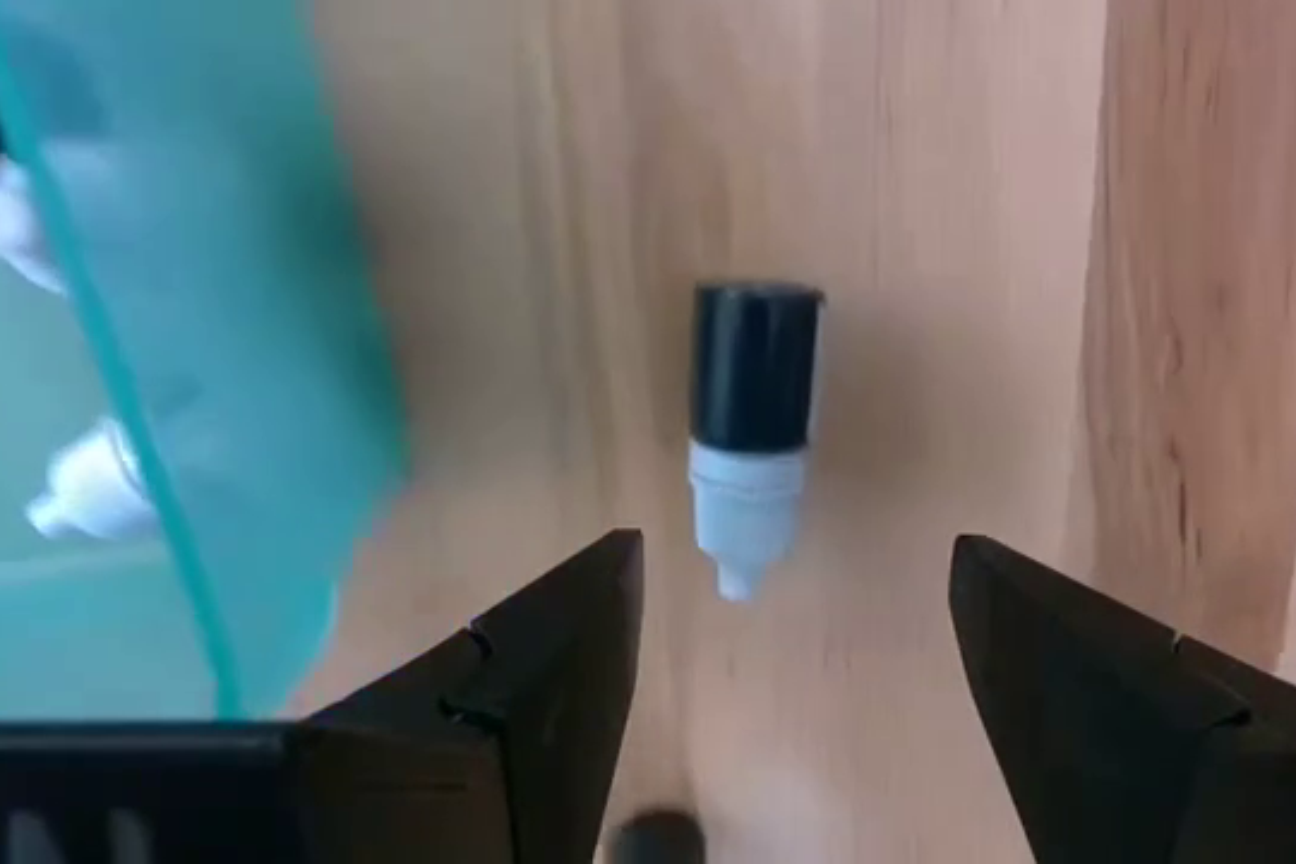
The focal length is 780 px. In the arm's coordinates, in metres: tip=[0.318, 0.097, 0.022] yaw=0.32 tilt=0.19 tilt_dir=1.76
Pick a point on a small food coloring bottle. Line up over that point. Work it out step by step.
Small food coloring bottle: at (754, 433)
Going straight down, the gripper lands at: (800, 531)
Error right in the picture ≈ -0.008 m
Error up in the picture ≈ 0.020 m
Picture right, in the arm's axes = (cos(yaw), sin(yaw)) = (cos(0.32), sin(0.32)) = (0.949, 0.315)
Picture up, in the arm's axes = (-sin(yaw), cos(yaw)) = (-0.315, 0.949)
Move = error right × picture right + error up × picture up = -0.008 × (0.949, 0.315) + 0.020 × (-0.315, 0.949) = (-0.014, 0.016) m
New position = tip + move = (0.318, 0.097) + (-0.014, 0.016) = (0.304, 0.113) m
Length of the move = √((-0.014)² + 0.016²) = 0.021 m
Already lined up (within 0.02 m)? 0.021 ≥ 0.02, so no
